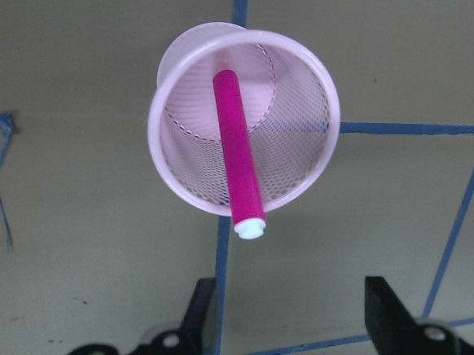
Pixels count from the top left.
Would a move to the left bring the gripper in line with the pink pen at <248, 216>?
Yes.

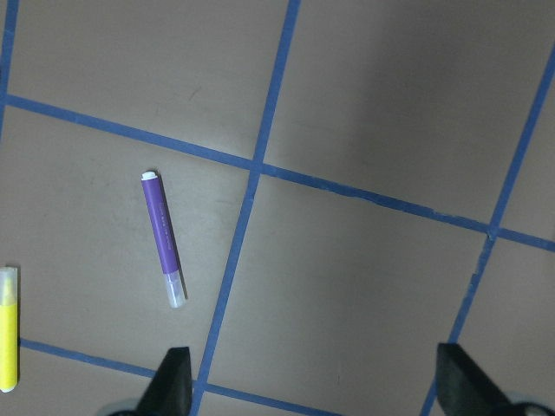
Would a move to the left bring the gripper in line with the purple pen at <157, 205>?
Yes.

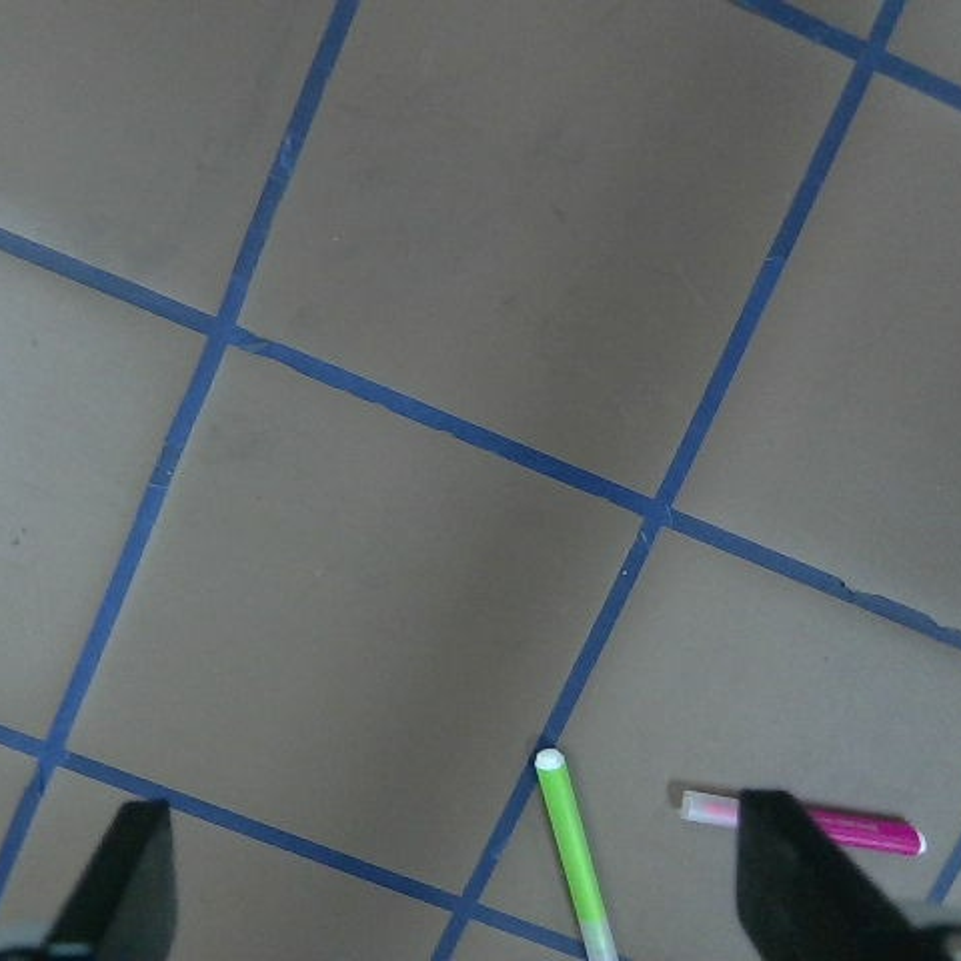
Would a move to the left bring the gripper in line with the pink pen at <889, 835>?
No.

